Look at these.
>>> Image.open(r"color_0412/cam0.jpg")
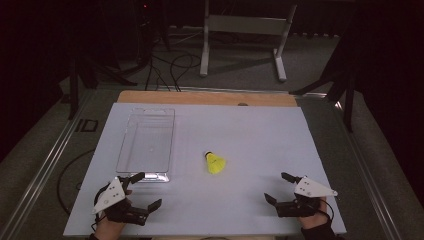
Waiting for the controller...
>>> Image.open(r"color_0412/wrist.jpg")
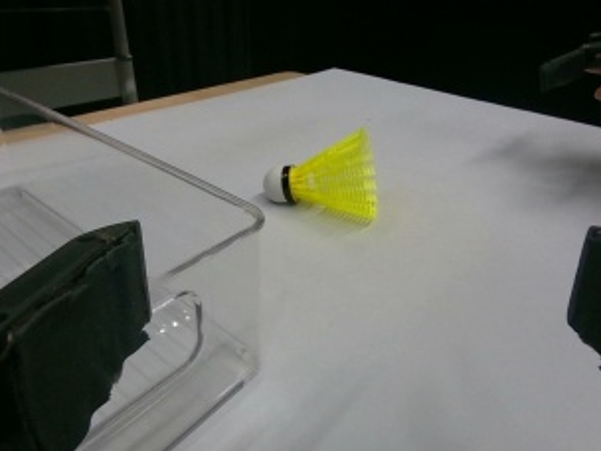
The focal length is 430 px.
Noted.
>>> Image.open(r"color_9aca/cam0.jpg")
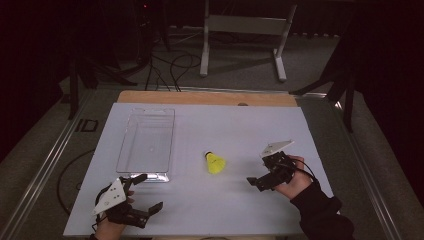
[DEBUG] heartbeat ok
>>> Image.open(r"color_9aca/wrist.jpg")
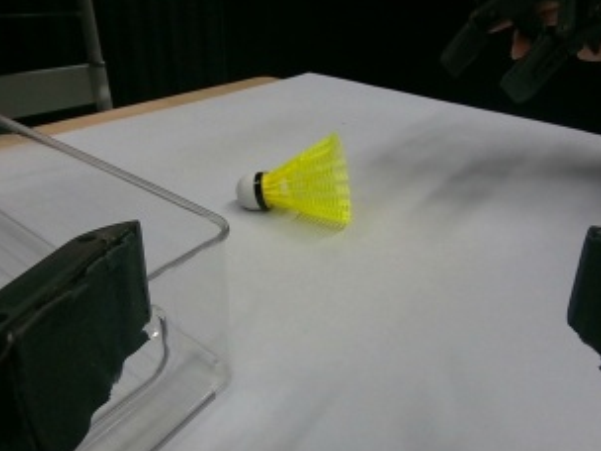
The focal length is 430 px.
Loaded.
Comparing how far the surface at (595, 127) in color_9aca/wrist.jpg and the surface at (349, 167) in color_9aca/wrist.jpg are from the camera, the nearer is the surface at (349, 167) in color_9aca/wrist.jpg.
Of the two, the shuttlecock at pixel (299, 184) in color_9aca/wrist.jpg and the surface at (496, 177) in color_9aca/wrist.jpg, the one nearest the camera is the shuttlecock at pixel (299, 184) in color_9aca/wrist.jpg.
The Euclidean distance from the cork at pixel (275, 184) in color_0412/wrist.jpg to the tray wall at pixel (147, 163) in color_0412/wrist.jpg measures 13cm.
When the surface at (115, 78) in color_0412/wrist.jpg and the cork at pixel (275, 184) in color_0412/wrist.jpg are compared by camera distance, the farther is the surface at (115, 78) in color_0412/wrist.jpg.
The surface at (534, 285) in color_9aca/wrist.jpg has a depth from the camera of 26cm.
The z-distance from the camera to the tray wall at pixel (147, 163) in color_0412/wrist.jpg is 19cm.
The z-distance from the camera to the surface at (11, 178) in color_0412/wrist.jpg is 32cm.
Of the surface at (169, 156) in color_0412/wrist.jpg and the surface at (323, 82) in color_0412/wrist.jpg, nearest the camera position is the surface at (169, 156) in color_0412/wrist.jpg.
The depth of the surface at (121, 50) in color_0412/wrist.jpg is 166cm.
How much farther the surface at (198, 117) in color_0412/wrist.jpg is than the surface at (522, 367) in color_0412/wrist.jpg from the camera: 27cm.
